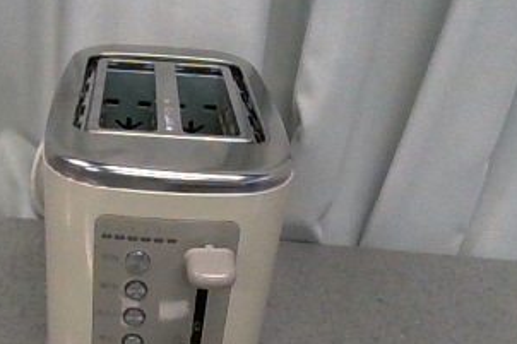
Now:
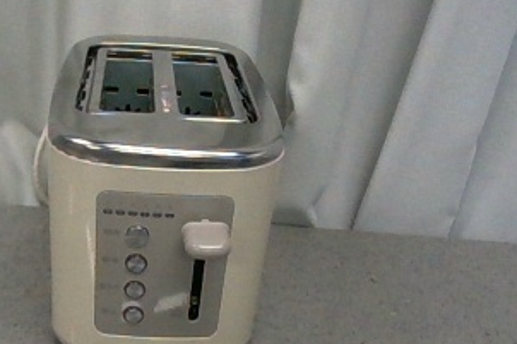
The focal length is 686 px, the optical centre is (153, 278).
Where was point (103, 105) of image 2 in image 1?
[103, 120]
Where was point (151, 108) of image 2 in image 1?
[153, 124]
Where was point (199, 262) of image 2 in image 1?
[202, 291]
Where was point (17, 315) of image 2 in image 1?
[12, 336]
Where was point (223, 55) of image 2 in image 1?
[228, 67]
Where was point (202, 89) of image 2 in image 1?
[206, 102]
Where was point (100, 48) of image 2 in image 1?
[100, 59]
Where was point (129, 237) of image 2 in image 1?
[128, 262]
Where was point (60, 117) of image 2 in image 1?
[58, 136]
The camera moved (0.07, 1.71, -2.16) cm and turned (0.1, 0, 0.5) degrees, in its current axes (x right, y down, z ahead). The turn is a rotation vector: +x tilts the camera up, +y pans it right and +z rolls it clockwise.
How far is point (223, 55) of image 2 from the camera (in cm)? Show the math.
Same point in image 1: (228, 67)
Lens distortion: small
Corrected for the turn = (228, 67) rotated by (-0.1, 0, -0.5) degrees = (226, 68)
Disparity in y = 68 - 55 = 13 px
Pixels from centre = 68 - 278 = -210 px
Depth = (focal length · move down - pixels from centre · move ahead) / disparity = (686 · 1.71 - (-210) · (-2.16)) / 13 = (1173.06 - 453.6) / 13 = 719.46 / 13 = 55.3 cm
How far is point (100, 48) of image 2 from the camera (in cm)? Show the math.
Same point in image 1: (100, 59)
Lens distortion: small
Corrected for the turn = (100, 59) rotated by (-0.1, 0, -0.5) degrees = (98, 61)
Disparity in y = 61 - 48 = 13 px
Pixels from centre = 61 - 278 = -217 px
Depth = (focal length · move down - pixels from centre · move ahead) / disparity = (686 · 1.71 - (-217) · (-2.16)) / 13 = (1173.06 - 468.72) / 13 = 704.34 / 13 = 54.2 cm
